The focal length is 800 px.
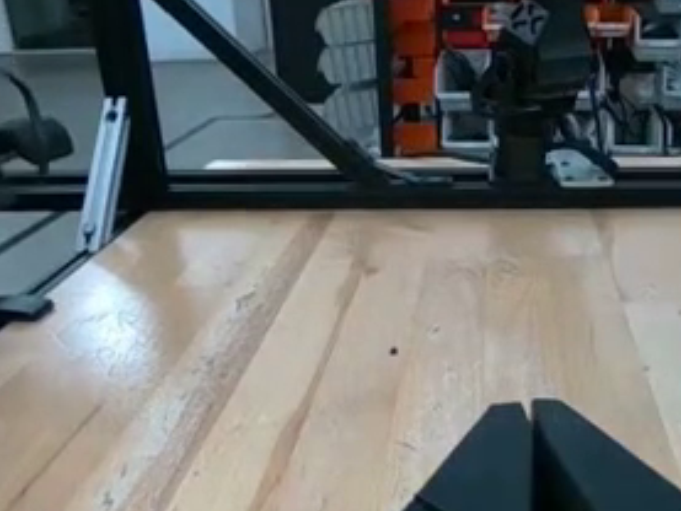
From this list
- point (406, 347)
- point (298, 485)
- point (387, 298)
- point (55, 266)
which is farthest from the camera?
point (55, 266)

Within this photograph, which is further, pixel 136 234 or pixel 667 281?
pixel 136 234

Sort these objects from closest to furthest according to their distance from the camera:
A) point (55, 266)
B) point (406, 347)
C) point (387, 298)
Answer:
point (406, 347) < point (387, 298) < point (55, 266)

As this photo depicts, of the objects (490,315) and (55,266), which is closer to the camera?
(490,315)

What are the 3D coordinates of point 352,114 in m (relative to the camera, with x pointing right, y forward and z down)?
(0.059, 3.196, -0.551)

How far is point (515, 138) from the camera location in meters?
0.732

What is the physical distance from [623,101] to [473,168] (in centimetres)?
189.3

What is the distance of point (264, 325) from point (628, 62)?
7.222ft

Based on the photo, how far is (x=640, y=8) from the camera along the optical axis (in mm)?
2340

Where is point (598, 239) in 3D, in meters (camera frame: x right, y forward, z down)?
(0.216, 0.649, -0.014)

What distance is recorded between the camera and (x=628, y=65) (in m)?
2.431

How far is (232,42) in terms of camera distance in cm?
73.9

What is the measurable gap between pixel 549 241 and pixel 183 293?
0.293 meters

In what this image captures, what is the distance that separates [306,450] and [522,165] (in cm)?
42.4

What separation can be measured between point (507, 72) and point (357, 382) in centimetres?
36.9

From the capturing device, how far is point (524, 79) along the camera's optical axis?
0.693 metres

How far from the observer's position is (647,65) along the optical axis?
239.7 cm

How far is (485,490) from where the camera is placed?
0.244ft

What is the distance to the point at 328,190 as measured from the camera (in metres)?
0.778

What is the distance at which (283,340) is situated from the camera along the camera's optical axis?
522 mm

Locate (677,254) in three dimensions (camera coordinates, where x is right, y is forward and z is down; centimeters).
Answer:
(26.6, 60.7, -0.2)

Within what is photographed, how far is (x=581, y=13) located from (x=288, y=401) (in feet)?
1.395

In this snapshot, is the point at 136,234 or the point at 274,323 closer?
the point at 274,323
